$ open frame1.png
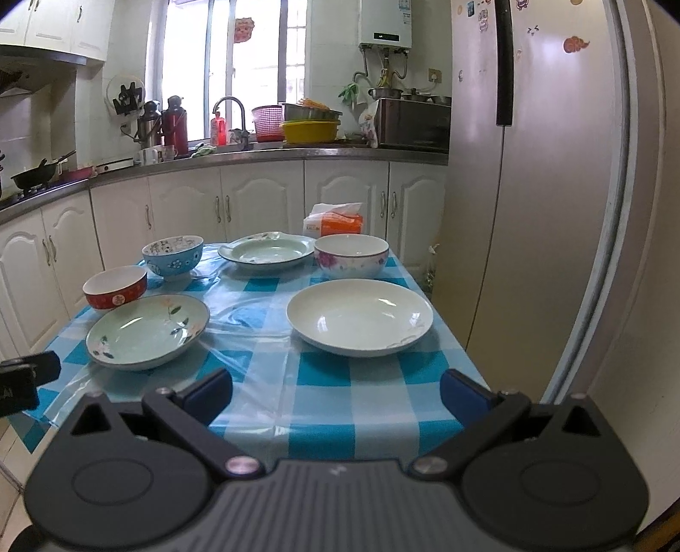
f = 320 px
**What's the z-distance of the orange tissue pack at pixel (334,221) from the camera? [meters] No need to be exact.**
0.63 meters

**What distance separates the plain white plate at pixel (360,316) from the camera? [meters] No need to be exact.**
0.37 meters

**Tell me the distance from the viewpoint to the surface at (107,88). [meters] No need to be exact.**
1.31 meters

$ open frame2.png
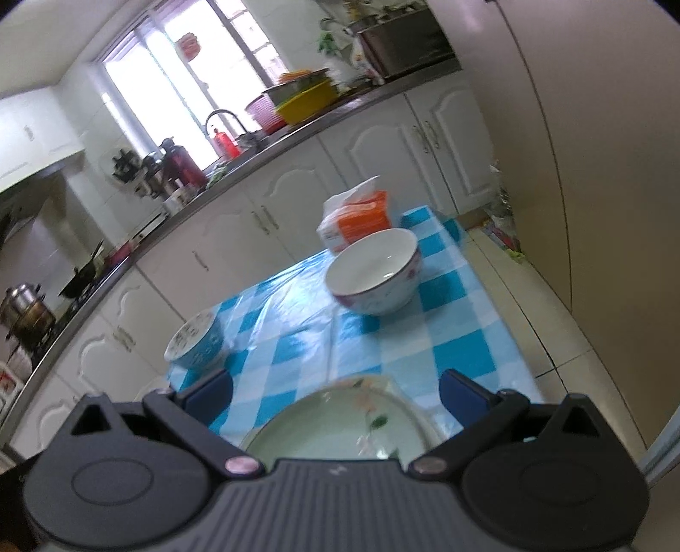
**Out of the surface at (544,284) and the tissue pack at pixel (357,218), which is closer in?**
The tissue pack at pixel (357,218)

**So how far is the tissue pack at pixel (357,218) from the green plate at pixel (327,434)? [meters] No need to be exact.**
0.33 meters

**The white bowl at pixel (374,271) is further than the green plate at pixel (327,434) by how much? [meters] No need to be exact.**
0.16 meters

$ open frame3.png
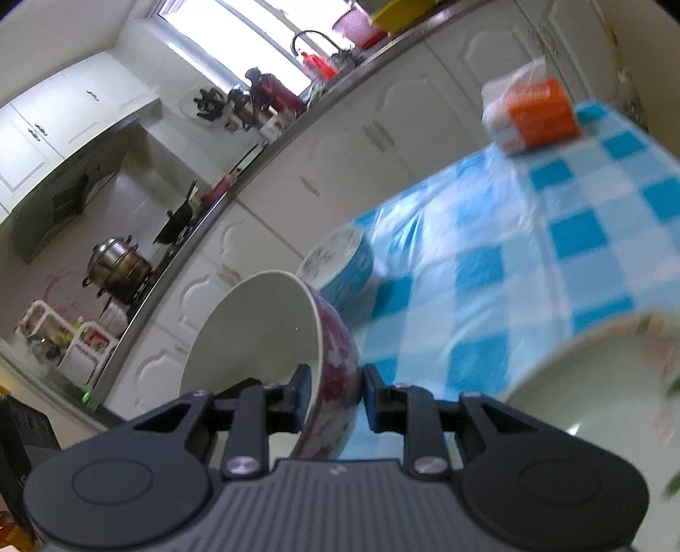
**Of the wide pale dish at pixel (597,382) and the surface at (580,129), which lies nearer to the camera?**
The wide pale dish at pixel (597,382)

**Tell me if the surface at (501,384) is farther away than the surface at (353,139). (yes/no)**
No

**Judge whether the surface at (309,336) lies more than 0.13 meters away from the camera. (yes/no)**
Yes

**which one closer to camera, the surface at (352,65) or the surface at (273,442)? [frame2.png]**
The surface at (273,442)

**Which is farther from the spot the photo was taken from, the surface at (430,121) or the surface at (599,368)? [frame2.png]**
The surface at (430,121)

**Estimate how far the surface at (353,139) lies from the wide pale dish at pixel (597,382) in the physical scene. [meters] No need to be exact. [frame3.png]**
1.21 meters

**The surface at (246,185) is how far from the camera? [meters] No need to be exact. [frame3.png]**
1.43 meters

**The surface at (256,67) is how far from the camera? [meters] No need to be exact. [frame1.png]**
1.65 meters

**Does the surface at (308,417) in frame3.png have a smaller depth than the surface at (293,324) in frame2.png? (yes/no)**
Yes

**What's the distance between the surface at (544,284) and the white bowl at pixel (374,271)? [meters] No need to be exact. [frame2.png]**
0.80 meters

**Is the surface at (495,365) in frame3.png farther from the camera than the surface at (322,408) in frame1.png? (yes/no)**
No

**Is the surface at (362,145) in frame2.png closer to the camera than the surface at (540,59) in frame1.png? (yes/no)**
No

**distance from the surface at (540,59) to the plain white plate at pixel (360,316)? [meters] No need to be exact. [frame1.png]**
0.65 meters

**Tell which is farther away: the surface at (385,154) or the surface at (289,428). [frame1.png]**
The surface at (385,154)

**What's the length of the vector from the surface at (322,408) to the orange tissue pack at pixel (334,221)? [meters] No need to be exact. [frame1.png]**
0.44 meters

